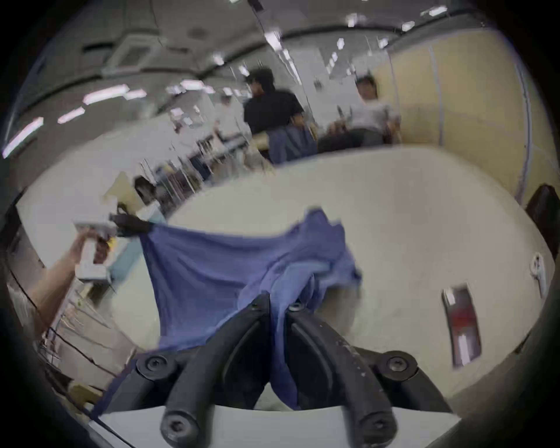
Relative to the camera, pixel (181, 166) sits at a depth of 3.15 m.
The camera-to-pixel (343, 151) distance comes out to 1.23 m.
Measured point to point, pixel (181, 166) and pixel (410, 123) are 4.24 m apart.
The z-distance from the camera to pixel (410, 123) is 1.38 m.
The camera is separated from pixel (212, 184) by 3.70 m.
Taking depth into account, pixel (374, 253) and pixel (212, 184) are 3.96 m apart.
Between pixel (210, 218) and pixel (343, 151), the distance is 1.14 m.
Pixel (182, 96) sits 4.86 m from the camera.
